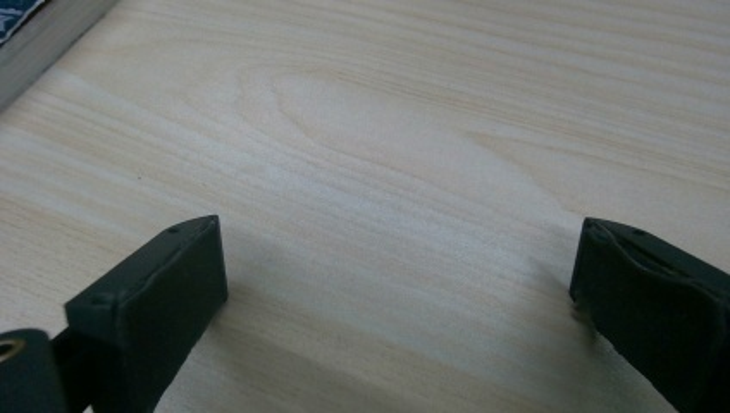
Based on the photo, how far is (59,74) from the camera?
0.133 m

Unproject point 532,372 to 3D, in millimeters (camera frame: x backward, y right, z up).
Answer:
(-89, 40, -40)

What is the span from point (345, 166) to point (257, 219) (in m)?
0.031

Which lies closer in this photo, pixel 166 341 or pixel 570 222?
pixel 166 341

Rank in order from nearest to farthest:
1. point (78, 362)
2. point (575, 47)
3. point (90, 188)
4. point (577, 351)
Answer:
point (78, 362), point (577, 351), point (90, 188), point (575, 47)

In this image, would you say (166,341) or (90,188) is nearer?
(166,341)

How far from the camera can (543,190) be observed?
4.41 inches

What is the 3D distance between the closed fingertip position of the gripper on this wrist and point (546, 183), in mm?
48

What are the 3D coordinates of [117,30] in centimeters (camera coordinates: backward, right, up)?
(-14.4, -9.5, 6.8)

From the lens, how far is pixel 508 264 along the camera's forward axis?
101 millimetres

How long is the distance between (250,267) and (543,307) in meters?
0.077

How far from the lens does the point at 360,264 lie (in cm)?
10.1

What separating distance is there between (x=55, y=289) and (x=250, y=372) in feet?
0.189

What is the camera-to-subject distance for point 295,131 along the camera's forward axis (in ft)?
0.398

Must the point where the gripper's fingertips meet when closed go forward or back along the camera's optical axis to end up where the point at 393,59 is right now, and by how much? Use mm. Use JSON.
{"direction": "forward", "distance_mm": 24}

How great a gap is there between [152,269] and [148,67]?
10.4 cm

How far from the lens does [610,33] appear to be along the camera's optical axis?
0.472ft

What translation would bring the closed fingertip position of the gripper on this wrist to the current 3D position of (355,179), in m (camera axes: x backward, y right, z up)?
(-0.001, -0.012, 0.014)

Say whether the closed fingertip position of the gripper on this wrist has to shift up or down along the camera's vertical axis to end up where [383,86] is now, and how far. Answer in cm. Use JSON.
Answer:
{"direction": "up", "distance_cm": 4.8}

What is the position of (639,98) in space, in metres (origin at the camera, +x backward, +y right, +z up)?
(-0.129, 0.095, 0.037)

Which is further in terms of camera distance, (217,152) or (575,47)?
(575,47)

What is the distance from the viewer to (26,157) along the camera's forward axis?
11.7 centimetres

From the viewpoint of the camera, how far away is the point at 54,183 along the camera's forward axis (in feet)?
0.369

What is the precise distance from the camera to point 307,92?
0.129 metres

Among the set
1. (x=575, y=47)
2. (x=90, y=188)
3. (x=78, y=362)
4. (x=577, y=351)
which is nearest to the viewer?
(x=78, y=362)

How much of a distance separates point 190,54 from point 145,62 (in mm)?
16

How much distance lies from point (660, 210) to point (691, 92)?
5.4cm
